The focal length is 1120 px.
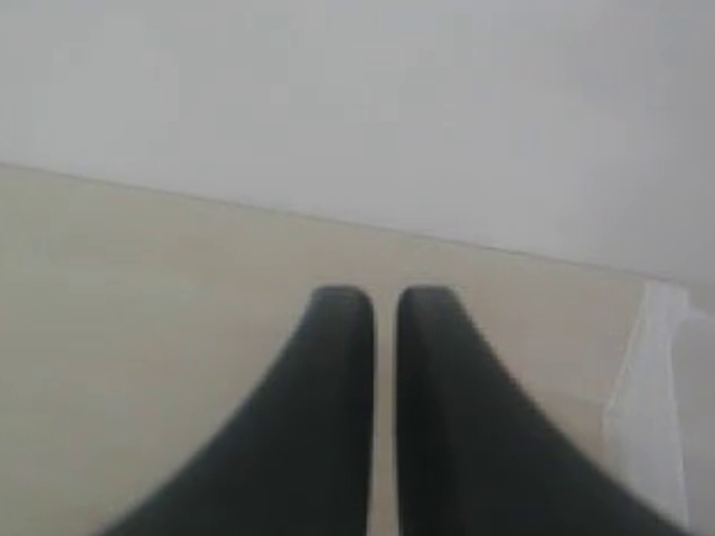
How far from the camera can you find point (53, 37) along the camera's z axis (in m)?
0.591

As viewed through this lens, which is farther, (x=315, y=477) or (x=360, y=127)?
(x=360, y=127)

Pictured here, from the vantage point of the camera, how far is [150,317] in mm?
550

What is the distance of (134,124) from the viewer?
0.610 m

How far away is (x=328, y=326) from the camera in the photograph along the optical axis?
0.362 ft

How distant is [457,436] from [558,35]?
1.535ft

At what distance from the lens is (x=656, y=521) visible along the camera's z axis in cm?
7.7

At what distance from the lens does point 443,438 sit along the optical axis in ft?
0.285

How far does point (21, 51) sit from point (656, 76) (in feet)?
1.087

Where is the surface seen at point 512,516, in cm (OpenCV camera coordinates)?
(1.0, 1.6, 7.5)

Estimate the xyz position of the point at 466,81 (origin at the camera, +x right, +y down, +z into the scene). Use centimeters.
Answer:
(5.4, -9.2, 55.3)

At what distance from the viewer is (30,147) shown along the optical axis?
0.633m

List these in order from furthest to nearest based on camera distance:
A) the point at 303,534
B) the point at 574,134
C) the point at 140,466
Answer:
the point at 574,134 > the point at 140,466 > the point at 303,534

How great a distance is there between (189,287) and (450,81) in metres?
0.166

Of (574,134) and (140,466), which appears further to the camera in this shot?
(574,134)

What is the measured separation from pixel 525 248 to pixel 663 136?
9.8 cm

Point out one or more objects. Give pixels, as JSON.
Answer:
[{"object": "clear box", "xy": [656, 399]}]

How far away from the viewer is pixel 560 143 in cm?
56.1
